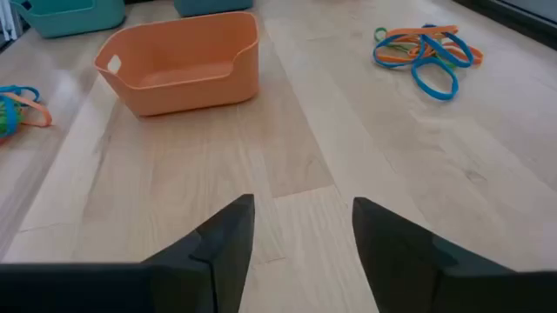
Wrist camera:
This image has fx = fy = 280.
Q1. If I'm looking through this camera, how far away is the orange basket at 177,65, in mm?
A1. The depth of the orange basket at 177,65 is 339 mm.

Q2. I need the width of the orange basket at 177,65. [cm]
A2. The estimated width of the orange basket at 177,65 is 13.5 cm.

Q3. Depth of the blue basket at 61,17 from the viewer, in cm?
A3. From the viewpoint of this photo, the blue basket at 61,17 is 44.8 cm away.

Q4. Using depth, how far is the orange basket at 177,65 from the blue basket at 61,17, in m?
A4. The blue basket at 61,17 lies at a distance from the orange basket at 177,65 of about 0.276 m.

